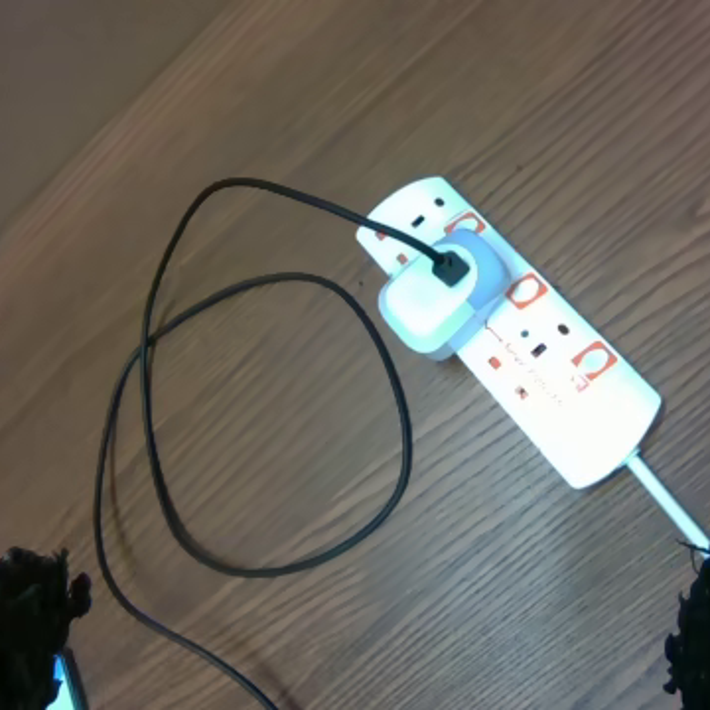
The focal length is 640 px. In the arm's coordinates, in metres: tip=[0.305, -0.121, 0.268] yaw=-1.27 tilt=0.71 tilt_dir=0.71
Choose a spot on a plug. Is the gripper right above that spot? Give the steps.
Plug: at (438, 298)
Spot straight below the gripper: (548, 516)
Error right in the picture ≈ -0.045 m
Error up in the picture ≈ 0.114 m
Picture right, in the arm's axes = (cos(yaw), sin(yaw)) = (cos(-1.27), sin(-1.27)) = (0.296, -0.955)
Picture up, in the arm's axes = (-sin(yaw), cos(yaw)) = (0.955, 0.296)
Move = error right · picture right + error up · picture up = -0.045 · (0.296, -0.955) + 0.114 · (0.955, 0.296) = (0.096, 0.077) m
New position = tip + move = (0.305, -0.121) + (0.096, 0.077) = (0.401, -0.044) m
Length of the move = √(0.096² + 0.077²) = 0.123 m
Lined up (within 0.02 m)? 0.123 ≥ 0.02, so no
